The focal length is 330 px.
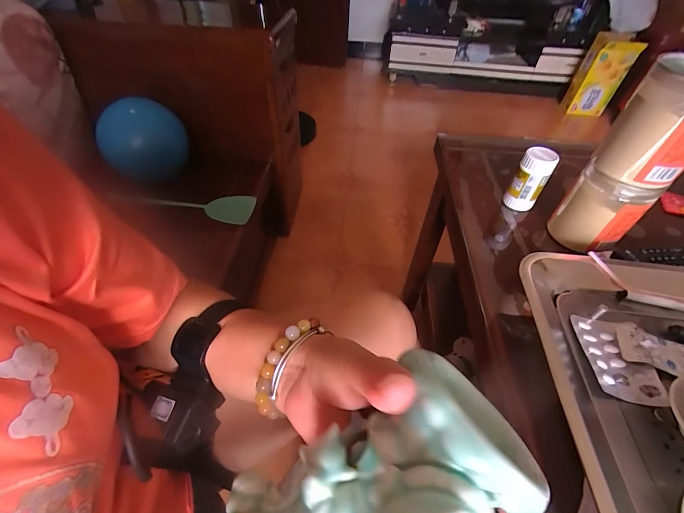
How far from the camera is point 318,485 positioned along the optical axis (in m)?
0.14

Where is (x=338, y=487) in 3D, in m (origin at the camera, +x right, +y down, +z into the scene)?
(-0.002, 0.104, 0.145)

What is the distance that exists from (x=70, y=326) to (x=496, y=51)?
251.5 cm

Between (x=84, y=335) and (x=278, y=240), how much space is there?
3.253 ft

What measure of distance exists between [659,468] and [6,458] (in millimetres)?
415

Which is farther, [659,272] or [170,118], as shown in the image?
[170,118]

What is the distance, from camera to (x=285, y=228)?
1.16 metres

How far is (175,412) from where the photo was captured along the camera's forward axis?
0.23 metres

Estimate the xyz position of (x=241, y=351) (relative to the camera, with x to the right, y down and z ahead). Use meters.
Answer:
(-0.074, 0.069, 0.236)

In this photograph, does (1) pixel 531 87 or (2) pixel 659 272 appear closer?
(2) pixel 659 272

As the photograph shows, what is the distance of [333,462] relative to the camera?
5.45 inches

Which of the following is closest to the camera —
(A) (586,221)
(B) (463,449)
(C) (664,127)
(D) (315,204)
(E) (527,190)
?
(B) (463,449)

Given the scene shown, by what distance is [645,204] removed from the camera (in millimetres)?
392

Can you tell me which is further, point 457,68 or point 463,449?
point 457,68

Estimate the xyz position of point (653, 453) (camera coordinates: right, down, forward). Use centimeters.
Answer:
(24.6, 15.6, 25.9)

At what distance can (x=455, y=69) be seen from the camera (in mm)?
2021

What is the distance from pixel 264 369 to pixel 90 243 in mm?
131

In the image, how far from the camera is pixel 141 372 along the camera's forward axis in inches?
12.04

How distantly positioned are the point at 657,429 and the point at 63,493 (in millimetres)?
399

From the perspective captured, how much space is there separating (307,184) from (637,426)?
55.56 inches

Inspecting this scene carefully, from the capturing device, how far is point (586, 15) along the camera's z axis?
77.38 inches

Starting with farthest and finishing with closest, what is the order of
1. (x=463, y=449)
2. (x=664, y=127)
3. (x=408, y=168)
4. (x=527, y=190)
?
(x=408, y=168) > (x=527, y=190) > (x=664, y=127) > (x=463, y=449)

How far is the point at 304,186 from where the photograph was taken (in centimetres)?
152.8
